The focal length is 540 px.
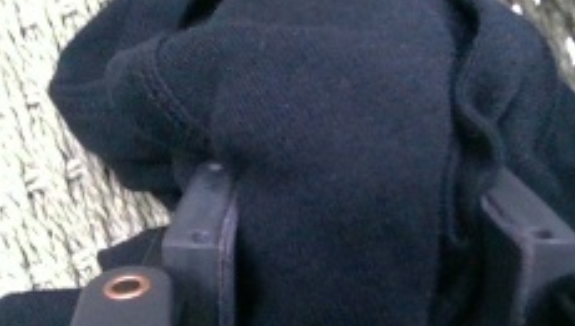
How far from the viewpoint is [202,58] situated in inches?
3.57

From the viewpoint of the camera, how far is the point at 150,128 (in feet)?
0.333

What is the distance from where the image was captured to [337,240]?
0.261 ft

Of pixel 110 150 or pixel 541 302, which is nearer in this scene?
pixel 541 302

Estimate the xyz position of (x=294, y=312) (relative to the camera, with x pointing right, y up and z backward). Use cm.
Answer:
(0.1, -2.2, -7.8)

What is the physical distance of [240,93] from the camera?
0.086 meters

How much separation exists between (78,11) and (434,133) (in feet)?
0.419

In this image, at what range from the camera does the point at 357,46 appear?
8.5cm

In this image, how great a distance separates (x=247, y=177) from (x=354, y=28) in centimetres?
3.0

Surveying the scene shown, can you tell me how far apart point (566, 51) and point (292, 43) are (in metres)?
0.092

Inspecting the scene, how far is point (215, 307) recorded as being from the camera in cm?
7.5

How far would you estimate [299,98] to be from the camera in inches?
3.28

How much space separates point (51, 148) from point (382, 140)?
0.385ft

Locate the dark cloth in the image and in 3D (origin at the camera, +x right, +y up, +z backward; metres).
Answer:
[347, 138], at (0.009, 0.004, -0.081)

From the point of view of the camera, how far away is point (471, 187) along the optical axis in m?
0.086

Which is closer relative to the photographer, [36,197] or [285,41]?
[285,41]

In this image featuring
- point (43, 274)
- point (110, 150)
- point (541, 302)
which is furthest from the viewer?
point (43, 274)

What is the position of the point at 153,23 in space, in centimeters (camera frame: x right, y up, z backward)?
(-3.0, 3.1, -11.9)
